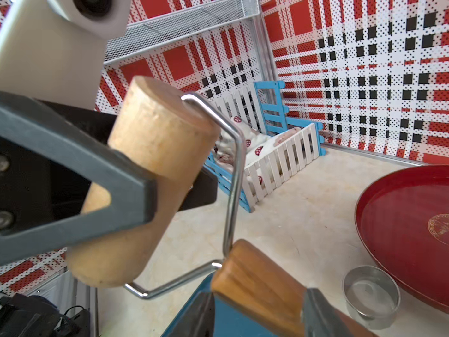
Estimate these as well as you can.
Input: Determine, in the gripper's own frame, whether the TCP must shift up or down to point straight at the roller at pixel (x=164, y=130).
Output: up
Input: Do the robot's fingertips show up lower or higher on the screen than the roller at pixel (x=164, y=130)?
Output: lower
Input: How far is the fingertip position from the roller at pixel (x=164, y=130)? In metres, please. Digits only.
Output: 0.080
